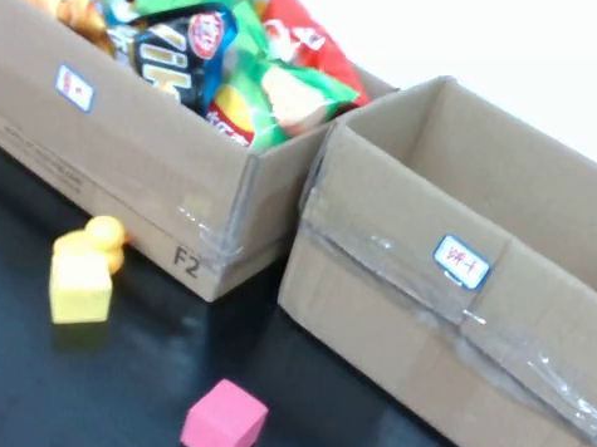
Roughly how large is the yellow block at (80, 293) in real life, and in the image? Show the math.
Real size: about 4.7 cm
Endpoints: (80, 254), (80, 322)
Size in the image = 322 - 254 = 68 px
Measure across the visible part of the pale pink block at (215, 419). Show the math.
Real size: about 4.5 cm
Endpoints: (196, 405), (251, 445)
Size in the image = sqrt((251 - 196)^2 + (445 - 405)^2) = 68 px
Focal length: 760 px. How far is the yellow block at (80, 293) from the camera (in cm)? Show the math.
Depth = focal length * real size / size in the image = 760 * 4.7 / 68 = 52.5 cm
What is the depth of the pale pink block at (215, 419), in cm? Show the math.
Depth = focal length * real size / size in the image = 760 * 4.5 / 68 = 50.3 cm
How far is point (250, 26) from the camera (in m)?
0.62
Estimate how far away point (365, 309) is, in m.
0.55
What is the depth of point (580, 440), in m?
0.49
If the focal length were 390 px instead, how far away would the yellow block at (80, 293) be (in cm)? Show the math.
Depth = focal length * real size / size in the image = 390 * 4.7 / 68 = 27.0 cm
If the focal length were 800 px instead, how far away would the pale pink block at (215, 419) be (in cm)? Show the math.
Depth = focal length * real size / size in the image = 800 * 4.5 / 68 = 52.9 cm
